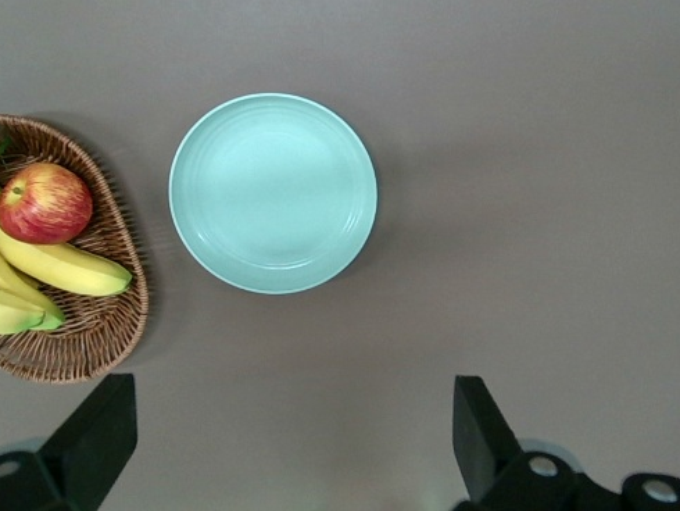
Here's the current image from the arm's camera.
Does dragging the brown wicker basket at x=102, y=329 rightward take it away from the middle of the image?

no

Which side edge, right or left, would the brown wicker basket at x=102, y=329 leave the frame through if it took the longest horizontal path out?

right

